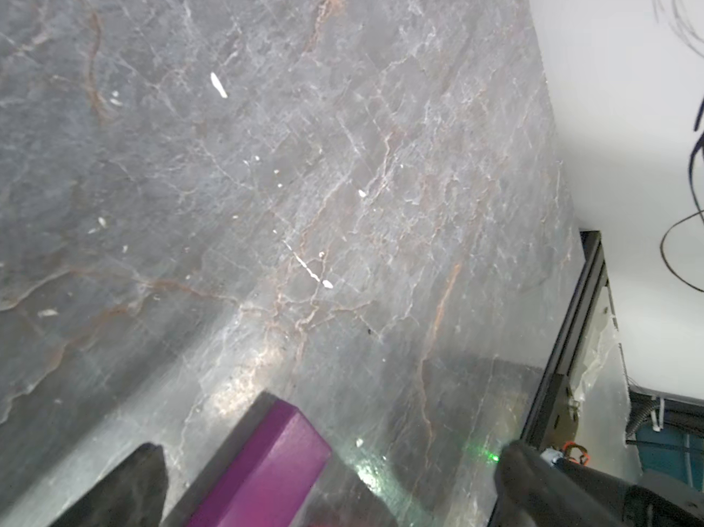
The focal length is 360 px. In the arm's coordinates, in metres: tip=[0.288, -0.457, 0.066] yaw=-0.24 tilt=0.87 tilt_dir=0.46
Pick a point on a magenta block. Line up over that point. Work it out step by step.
Magenta block: at (236, 526)
Spot straight below the gripper: (229, 401)
Gap right in the image ≈ -0.005 m
Gap up in the image ≈ -0.035 m
Image right, in the arm's axes = (cos(yaw), sin(yaw)) = (cos(-0.24), sin(-0.24)) = (0.971, -0.238)
Image up, in the arm's axes = (-sin(yaw), cos(yaw)) = (0.238, 0.971)
Move = gap right × image right + gap up × image up = -0.005 × (0.971, -0.238) + (-0.035) × (0.238, 0.971) = (-0.013, -0.033) m
Goal = tip + move = (0.288, -0.457) + (-0.013, -0.033) = (0.275, -0.490) m
Distance to move = √((-0.013)² + (-0.033)²) = 0.035 m
Lined up before moving (within 0.02 m)? 0.035 ≥ 0.02, so no
